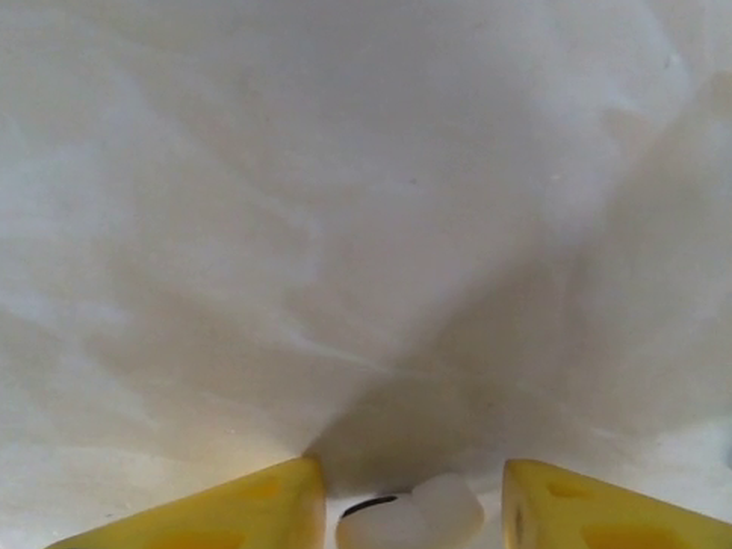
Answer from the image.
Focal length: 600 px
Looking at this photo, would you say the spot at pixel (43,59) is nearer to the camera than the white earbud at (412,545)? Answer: Yes
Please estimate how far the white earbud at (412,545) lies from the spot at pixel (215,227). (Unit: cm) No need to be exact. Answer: About 5 cm
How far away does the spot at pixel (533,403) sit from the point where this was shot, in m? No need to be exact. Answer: About 0.09 m
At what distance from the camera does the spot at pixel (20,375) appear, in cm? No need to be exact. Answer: About 8 cm
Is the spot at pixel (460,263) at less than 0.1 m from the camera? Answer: Yes
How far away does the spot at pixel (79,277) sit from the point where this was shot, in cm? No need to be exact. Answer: About 7 cm
